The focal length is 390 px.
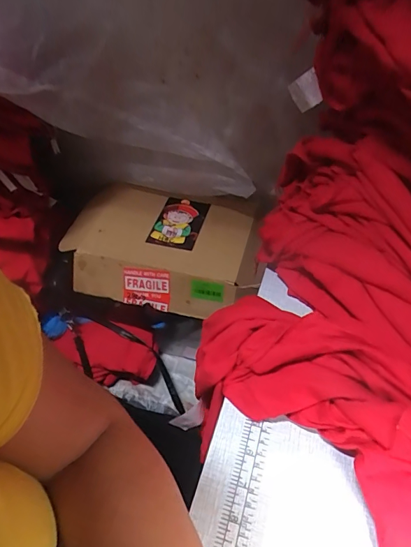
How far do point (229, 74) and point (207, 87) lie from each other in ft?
0.206

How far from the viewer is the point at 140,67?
617 millimetres

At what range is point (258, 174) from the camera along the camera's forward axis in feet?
2.285

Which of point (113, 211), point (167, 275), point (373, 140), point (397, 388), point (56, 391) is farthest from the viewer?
point (113, 211)

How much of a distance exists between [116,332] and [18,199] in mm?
285

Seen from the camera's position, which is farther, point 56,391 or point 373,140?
point 373,140

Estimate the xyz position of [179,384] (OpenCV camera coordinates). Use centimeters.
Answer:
(-5.0, 21.4, 75.8)

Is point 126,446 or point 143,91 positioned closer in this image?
point 126,446

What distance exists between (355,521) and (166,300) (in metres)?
0.390

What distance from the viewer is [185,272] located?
59.2 centimetres

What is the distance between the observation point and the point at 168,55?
2.021 ft

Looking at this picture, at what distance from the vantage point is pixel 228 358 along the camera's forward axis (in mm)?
371

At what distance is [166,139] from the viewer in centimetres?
63.0

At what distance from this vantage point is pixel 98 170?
0.705m

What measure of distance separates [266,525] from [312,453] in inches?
2.68

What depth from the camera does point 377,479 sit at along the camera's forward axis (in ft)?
0.944

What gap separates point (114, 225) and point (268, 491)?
1.543ft

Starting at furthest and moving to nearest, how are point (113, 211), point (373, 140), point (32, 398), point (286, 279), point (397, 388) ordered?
point (113, 211)
point (286, 279)
point (373, 140)
point (397, 388)
point (32, 398)

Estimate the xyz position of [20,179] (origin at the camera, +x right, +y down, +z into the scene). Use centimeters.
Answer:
(-28.5, -14.5, 60.9)

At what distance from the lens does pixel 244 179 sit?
61.8cm

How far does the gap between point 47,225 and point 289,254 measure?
0.432 m

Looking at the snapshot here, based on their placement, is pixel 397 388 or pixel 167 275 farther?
pixel 167 275

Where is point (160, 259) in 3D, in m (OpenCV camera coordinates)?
(-0.070, -0.021, 0.610)
